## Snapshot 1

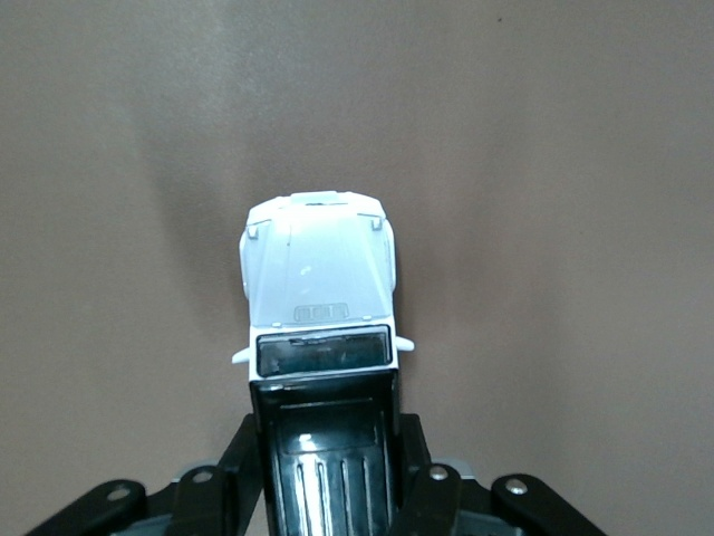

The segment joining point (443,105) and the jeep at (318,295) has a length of 8.9 centimeters.
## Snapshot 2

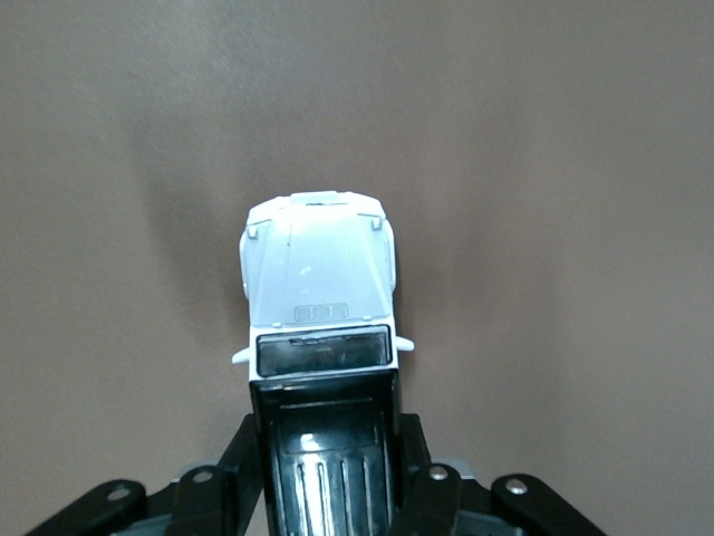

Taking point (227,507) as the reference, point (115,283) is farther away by 4.6 centimeters.
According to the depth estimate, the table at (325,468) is 13.1 centimeters from the camera.
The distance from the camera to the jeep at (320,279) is 13.7 centimeters.
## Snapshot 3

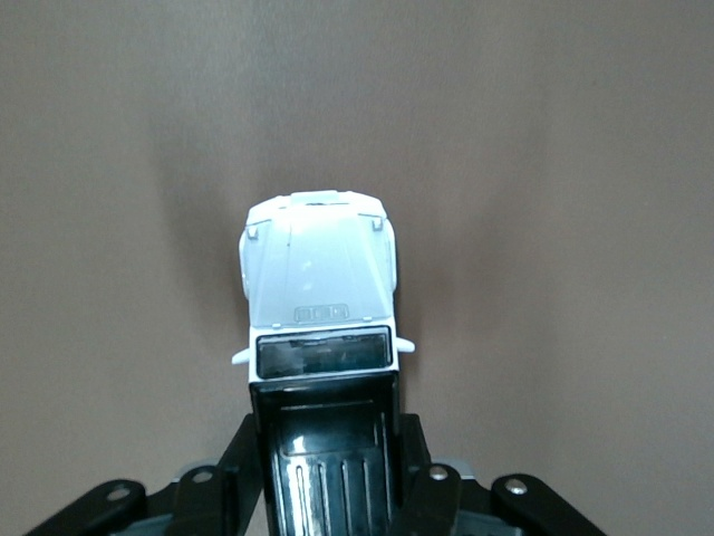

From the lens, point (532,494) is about 10.3 centimeters away.
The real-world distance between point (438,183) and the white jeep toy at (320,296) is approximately 6.5 centimeters.
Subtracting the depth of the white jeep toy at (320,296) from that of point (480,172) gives 2.9 centimeters.
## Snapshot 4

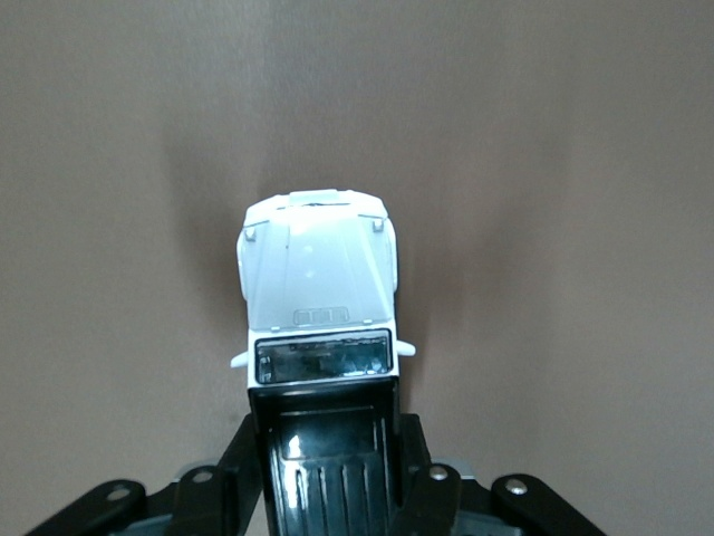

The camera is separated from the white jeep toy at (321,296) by 13.3 centimeters.
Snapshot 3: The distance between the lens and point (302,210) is 13.4 centimeters.
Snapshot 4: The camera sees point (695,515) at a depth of 20.1 centimeters.
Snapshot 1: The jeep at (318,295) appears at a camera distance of 13.6 centimeters.
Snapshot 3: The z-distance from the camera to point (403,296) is 17.0 centimeters.
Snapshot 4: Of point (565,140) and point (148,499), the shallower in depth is point (148,499).
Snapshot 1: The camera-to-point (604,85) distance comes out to 16.8 centimeters.
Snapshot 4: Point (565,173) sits 16.0 centimeters from the camera.
